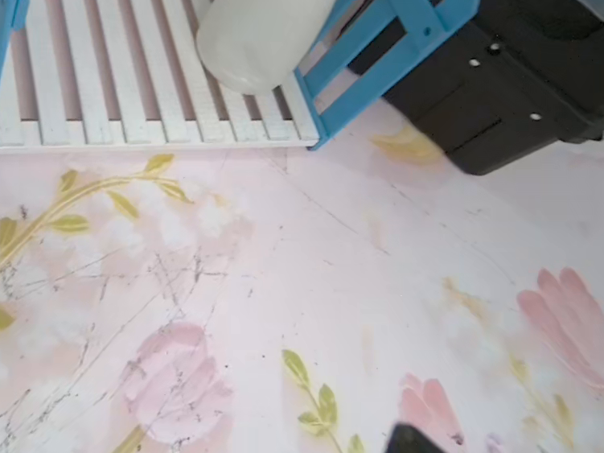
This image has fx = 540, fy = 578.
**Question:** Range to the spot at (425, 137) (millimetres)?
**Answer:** Approximately 597 millimetres

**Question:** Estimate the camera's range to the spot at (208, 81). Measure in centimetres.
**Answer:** Approximately 44 centimetres

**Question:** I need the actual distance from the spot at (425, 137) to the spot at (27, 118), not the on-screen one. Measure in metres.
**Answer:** Approximately 0.40 metres

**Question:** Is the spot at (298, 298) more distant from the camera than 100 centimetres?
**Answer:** No

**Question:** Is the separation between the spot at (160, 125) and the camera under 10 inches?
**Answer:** No

